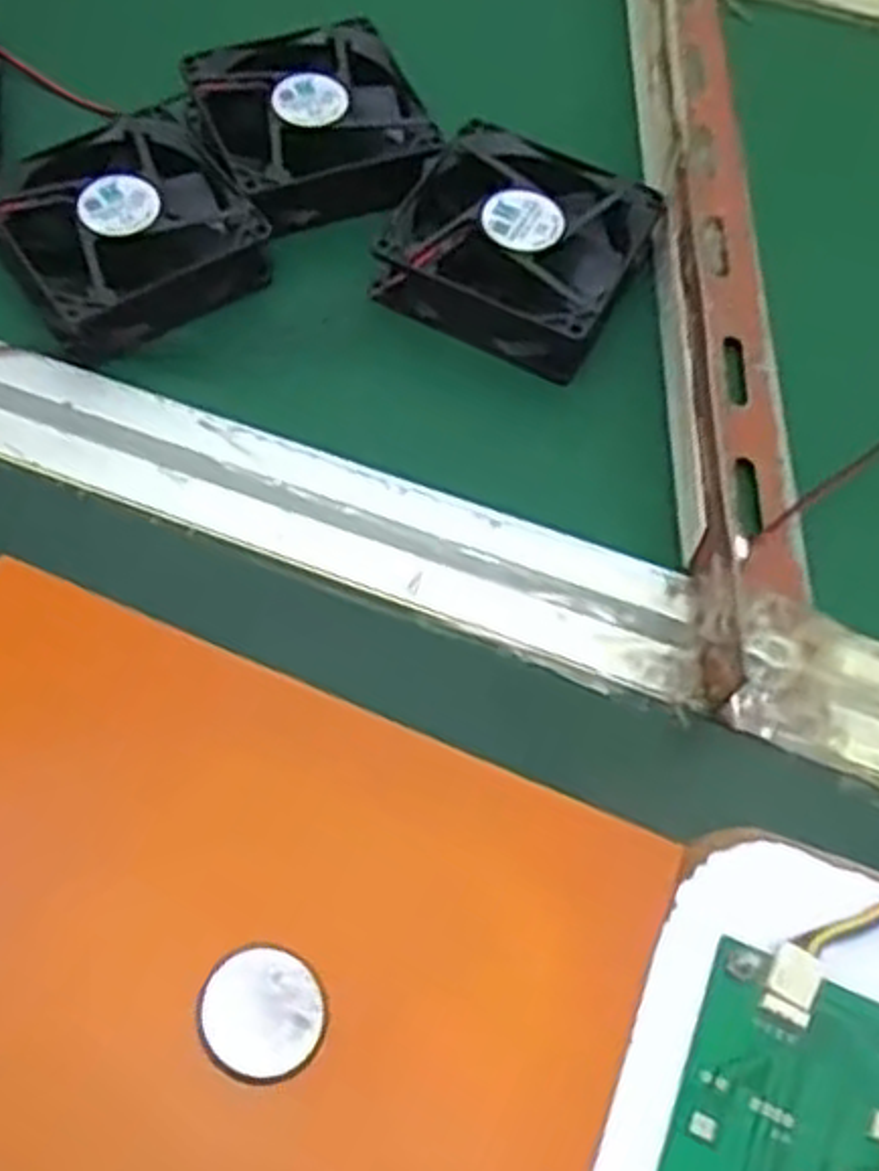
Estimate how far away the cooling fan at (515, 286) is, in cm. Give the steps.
Edges: (403, 198), (621, 295)
True size ≈ 8.4 cm
Size in pixels = sqrt((621 - 403)^2 + (295 - 198)^2) = 239 px
Focal length ≈ 1210 px
Depth = focal length * true size / size in pixels = 1210 * 8.4 / 239 = 42.5 cm
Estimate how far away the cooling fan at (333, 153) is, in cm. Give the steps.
Edges: (211, 150), (421, 100)
True size ≈ 8.2 cm
Size in pixels = sqrt((421 - 211)^2 + (150 - 100)^2) = 216 px
Depth = focal length * true size / size in pixels = 1210 * 8.2 / 216 = 45.9 cm
